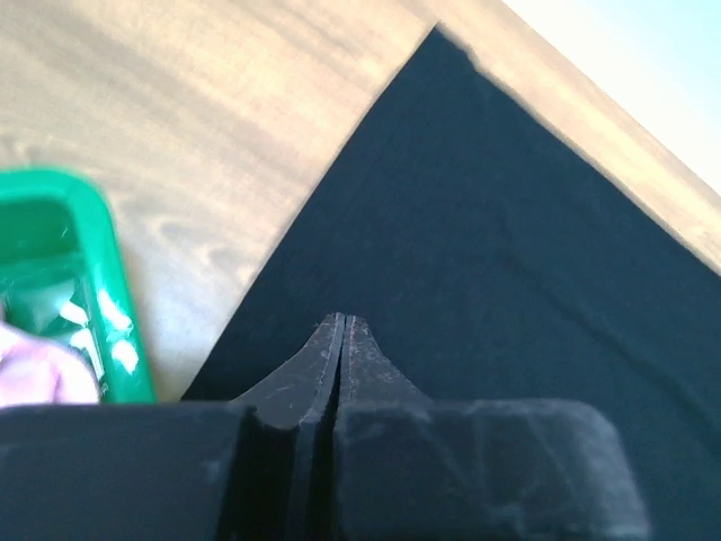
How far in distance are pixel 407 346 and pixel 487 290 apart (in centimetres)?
7.1

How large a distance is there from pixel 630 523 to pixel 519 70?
0.380 metres

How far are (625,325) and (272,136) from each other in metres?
0.286

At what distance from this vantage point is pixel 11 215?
0.501ft

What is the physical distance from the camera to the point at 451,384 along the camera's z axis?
0.851 feet

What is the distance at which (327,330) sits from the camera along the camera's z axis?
0.126m

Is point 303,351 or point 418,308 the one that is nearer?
point 303,351

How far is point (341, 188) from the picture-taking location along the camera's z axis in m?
0.260

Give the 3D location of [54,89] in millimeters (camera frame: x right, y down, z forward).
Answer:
(-150, -91, 211)

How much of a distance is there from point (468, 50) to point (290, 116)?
0.160 metres

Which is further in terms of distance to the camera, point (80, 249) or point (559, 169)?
point (559, 169)

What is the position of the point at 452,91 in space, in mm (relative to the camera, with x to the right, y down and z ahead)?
(63, -131, 311)

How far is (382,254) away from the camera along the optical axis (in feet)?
0.857

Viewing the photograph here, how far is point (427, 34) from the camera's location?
0.316 m

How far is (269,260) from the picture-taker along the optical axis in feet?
0.767

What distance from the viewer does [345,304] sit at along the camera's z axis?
9.65 inches

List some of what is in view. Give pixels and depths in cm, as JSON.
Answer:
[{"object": "black cloth", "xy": [506, 227], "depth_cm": 30.4}]

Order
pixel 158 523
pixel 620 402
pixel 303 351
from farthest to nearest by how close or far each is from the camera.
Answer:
pixel 620 402 > pixel 303 351 > pixel 158 523
